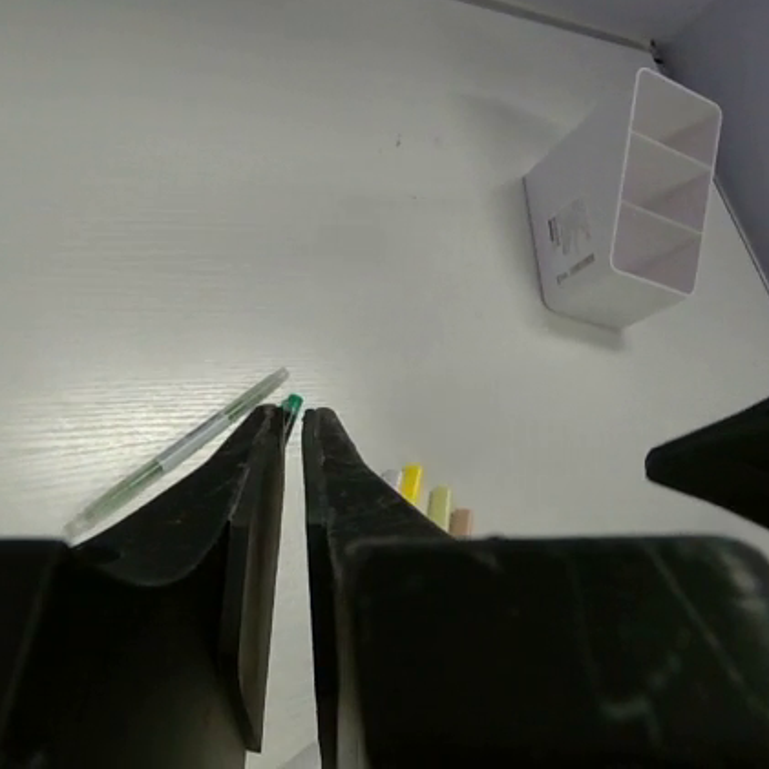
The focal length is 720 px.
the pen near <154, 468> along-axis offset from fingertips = 10 centimetres
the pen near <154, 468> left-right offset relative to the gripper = Left by 8 centimetres
